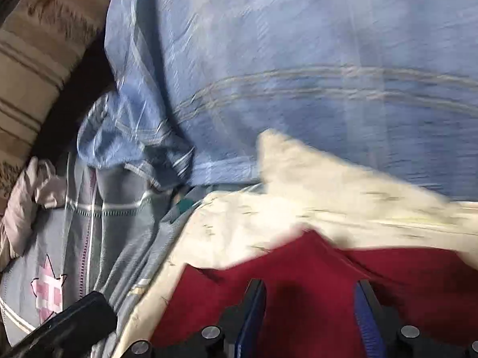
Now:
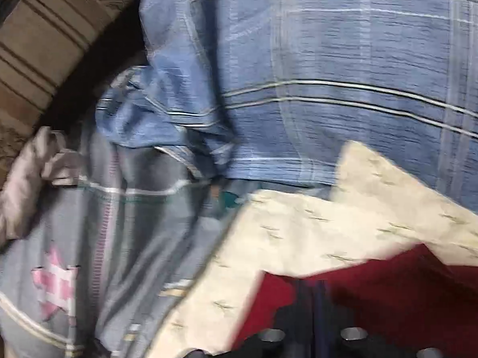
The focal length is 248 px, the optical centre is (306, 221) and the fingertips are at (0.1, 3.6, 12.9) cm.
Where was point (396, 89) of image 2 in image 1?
[295, 67]
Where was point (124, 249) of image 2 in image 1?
[101, 258]
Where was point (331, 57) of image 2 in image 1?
[239, 54]
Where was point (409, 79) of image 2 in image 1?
[306, 54]
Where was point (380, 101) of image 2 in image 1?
[284, 84]
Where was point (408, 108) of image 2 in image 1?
[310, 84]
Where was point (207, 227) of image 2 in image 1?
[164, 231]
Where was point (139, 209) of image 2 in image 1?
[113, 221]
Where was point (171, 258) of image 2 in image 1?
[138, 262]
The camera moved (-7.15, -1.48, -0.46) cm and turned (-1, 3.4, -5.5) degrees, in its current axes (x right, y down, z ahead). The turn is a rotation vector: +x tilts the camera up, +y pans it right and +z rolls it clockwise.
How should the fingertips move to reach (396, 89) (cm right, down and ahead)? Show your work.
Same point in image 1: (295, 67)
Lens distortion: too large to triangulate
Estimated depth: about 15.4 cm
Right of the camera: about 6.6 cm
Down from the camera: about -9.7 cm
Offset = (right, down, depth) - fingertips = (6.6, -9.7, 15.4) - (0.1, 3.6, 12.9) = (6.5, -13.3, 2.5) cm
Is that point where the fingertips would close? no
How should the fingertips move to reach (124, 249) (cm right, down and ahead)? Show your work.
Same point in image 1: (101, 258)
Lens distortion: too large to triangulate
Estimated depth: about 22.0 cm
Right of the camera: about -20.3 cm
Down from the camera: about 3.2 cm
Offset = (right, down, depth) - fingertips = (-20.3, 3.2, 22.0) - (0.1, 3.6, 12.9) = (-20.4, -0.4, 9.1) cm
Is that point where the fingertips would close? no
